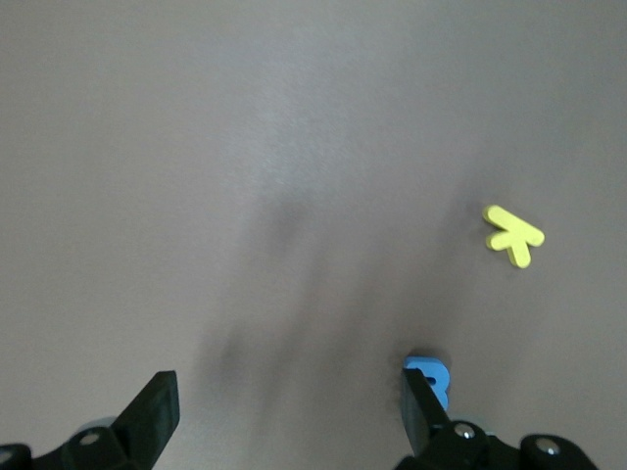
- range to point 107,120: 8.1 inches
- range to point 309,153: 8.1 inches
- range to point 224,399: 8.6 inches
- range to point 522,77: 7.9 inches
